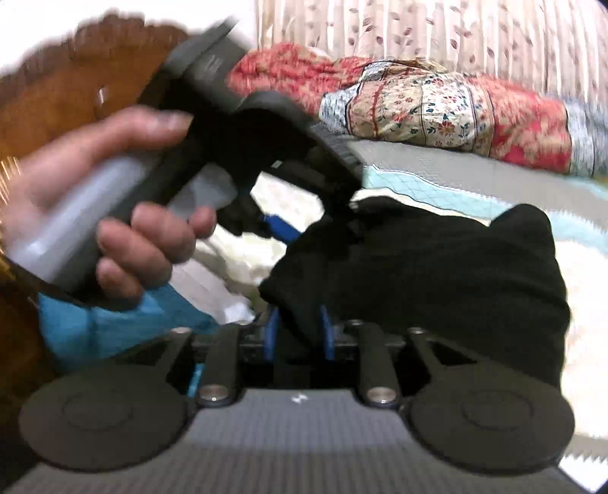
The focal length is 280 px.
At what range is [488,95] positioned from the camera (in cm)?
49.7

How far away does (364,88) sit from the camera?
2.479 ft

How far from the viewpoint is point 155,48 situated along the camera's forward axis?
0.81 meters

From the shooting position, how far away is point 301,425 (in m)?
0.05

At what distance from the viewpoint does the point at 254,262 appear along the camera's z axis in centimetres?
31.1

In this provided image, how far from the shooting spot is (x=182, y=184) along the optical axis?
0.15 meters

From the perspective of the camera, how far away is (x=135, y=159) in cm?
13.2

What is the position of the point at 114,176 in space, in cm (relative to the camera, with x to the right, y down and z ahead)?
(-9.6, -3.5, 12.4)

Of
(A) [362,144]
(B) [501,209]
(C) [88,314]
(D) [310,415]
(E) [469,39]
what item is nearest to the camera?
(D) [310,415]

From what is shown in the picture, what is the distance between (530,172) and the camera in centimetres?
47.3

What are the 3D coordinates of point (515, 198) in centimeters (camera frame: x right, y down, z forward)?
(38.3, -7.8, 38.8)

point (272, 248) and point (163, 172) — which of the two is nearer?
point (163, 172)

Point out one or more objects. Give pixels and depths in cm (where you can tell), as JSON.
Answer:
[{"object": "headboard", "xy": [76, 83]}, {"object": "curtain", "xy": [456, 30], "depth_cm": 81.8}]

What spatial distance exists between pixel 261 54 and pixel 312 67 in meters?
0.26

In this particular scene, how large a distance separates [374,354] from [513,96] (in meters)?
0.76

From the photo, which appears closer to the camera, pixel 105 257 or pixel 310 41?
pixel 105 257

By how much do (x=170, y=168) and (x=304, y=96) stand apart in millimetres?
772

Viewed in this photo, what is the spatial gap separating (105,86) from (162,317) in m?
0.95
